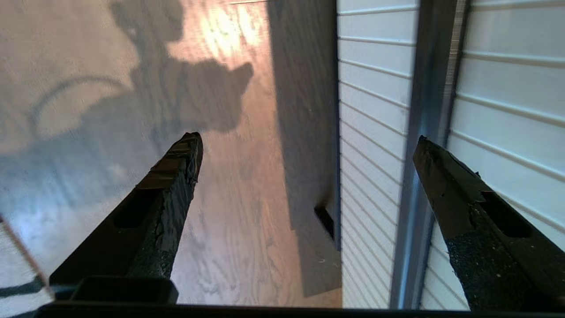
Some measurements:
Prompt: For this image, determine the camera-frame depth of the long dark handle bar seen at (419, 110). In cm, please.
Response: Measured from the camera, the long dark handle bar seen at (419, 110) is 17 centimeters away.

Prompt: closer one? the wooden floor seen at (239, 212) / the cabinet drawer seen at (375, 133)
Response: Looking at the wooden floor seen at (239, 212) and the cabinet drawer seen at (375, 133), the camera sits closer to the cabinet drawer.

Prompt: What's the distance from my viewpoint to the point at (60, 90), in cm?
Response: Measured from the camera, the point at (60, 90) is 34 centimeters away.

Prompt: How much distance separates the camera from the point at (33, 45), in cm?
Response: In this image, the depth of the point at (33, 45) is roughly 32 centimeters.

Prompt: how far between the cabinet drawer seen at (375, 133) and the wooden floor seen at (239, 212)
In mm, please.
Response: The segment joining the cabinet drawer seen at (375, 133) and the wooden floor seen at (239, 212) has a length of 295 millimeters.

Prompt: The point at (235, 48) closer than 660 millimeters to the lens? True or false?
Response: true

